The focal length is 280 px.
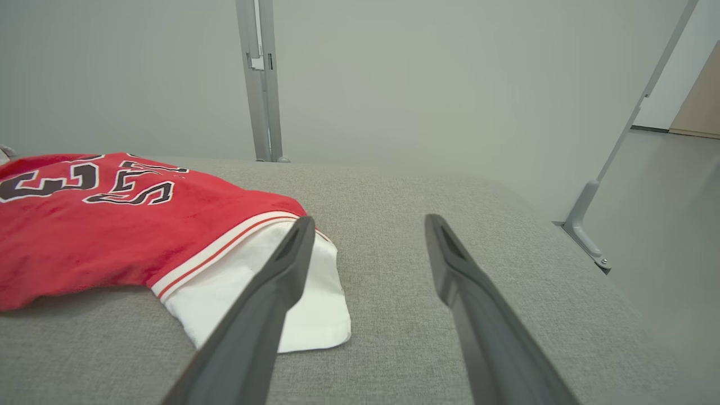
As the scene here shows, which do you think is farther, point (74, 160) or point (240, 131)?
point (240, 131)

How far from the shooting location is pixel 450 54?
0.664 m

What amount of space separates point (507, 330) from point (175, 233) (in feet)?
0.832

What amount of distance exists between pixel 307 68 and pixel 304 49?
0.139 ft

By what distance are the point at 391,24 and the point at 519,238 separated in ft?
1.819

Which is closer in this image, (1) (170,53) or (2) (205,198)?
(2) (205,198)

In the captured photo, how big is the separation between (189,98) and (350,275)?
683 millimetres

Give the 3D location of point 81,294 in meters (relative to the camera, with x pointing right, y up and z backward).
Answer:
(-0.218, -0.072, -0.209)

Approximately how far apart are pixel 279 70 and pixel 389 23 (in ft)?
0.931

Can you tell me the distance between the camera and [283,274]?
0.079 m

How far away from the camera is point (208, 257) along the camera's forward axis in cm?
22.0

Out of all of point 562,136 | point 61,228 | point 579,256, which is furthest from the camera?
point 562,136

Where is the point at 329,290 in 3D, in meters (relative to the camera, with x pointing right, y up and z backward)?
(-0.024, -0.072, -0.227)

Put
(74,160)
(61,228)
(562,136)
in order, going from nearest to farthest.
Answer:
(61,228), (74,160), (562,136)

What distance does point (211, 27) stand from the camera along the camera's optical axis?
0.611m

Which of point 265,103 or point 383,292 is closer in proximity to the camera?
point 383,292

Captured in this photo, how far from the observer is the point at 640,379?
19.5cm

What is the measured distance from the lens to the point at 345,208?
348 millimetres

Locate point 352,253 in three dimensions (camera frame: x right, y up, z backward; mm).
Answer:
(-6, -52, -278)

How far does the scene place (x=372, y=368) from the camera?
18.9cm

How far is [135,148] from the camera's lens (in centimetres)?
74.0

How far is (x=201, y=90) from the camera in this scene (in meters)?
0.678

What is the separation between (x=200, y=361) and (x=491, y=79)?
0.812 meters
